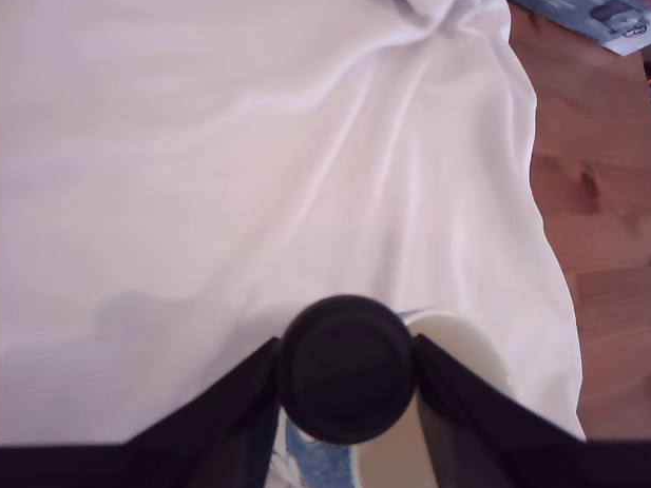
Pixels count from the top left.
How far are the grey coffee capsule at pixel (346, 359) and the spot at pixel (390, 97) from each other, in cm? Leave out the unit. 25.0
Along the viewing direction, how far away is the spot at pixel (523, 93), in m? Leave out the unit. 0.391
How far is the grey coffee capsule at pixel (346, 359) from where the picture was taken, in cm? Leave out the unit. 11.0
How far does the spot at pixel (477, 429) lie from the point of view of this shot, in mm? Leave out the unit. 84
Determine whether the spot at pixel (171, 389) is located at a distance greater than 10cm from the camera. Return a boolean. true
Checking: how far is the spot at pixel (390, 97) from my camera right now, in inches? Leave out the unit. 12.7
